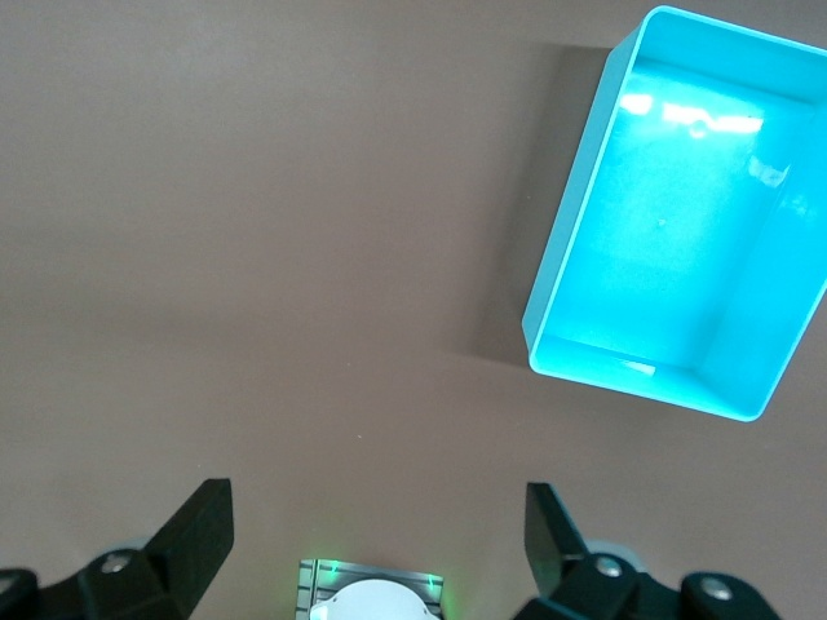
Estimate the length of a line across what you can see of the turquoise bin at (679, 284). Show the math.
True size ≈ 32.5 cm
Edge pixels: (647, 396), (751, 30)
Size in pixels = √((751 − 647)² + (396 − 30)²) = 380 px
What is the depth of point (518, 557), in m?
0.67
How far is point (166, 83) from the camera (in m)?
0.50
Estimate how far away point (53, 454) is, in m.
0.62
